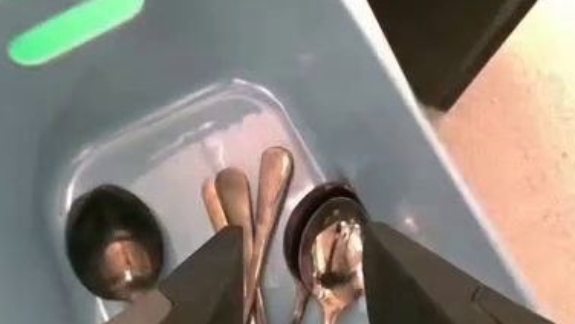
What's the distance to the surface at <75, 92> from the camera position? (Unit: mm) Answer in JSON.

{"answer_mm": 245}

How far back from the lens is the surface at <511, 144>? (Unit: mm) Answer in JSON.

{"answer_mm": 1095}

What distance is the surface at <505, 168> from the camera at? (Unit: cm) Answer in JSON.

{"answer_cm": 108.2}

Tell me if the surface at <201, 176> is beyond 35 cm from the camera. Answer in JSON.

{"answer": false}

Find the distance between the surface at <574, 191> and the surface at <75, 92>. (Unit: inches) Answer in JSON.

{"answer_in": 42.5}

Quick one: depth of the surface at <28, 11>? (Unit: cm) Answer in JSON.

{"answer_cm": 19.0}

